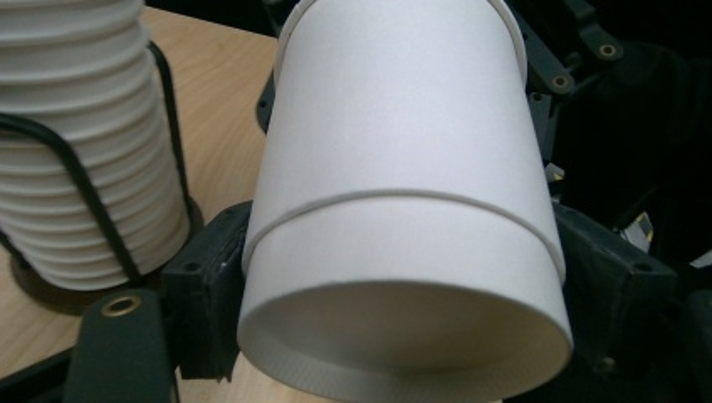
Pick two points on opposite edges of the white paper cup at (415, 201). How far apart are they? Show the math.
Actual size ≈ 5.6 cm
Opposite edges: (256, 201), (549, 201)
Size in pixels = 549 - 256 = 293 px
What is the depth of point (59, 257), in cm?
18.6
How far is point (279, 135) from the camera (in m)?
0.077
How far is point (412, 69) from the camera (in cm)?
6.8
